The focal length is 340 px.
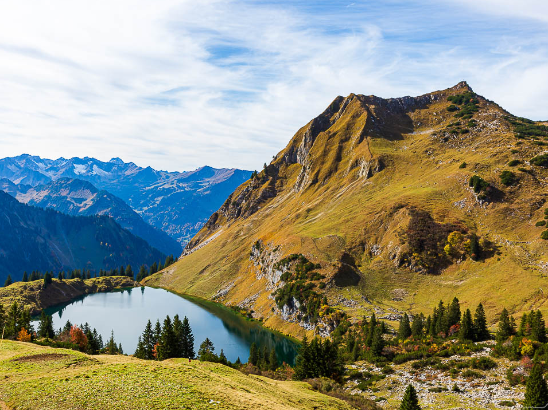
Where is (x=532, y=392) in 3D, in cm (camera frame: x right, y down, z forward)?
(3515, 2555, 4610)

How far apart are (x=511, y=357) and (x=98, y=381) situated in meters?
67.0

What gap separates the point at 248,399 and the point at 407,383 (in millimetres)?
43242

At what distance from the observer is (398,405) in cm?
5781

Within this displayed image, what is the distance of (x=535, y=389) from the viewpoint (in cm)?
4607

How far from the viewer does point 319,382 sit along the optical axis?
58.5 metres

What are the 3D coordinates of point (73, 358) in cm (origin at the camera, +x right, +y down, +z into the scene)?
(-2690, 2067, 4567)

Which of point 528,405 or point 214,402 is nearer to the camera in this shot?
point 214,402

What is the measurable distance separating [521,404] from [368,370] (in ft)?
104

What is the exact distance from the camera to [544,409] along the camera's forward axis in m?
44.9

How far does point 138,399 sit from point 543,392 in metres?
51.4

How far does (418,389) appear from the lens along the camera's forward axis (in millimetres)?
60865

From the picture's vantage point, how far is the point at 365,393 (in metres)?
64.9

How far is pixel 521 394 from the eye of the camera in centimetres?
5111

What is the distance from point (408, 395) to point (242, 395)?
24.3 meters

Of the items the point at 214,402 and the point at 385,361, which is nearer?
the point at 214,402

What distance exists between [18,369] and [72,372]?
8.69 m

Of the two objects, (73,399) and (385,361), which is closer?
(73,399)

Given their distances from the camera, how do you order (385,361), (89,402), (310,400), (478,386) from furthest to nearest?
(385,361) > (478,386) > (310,400) > (89,402)

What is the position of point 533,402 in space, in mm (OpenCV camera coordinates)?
(34916, 26720, 45691)

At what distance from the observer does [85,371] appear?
37574 mm

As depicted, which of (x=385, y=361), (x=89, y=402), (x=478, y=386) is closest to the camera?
(x=89, y=402)

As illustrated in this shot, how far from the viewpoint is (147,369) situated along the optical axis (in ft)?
125
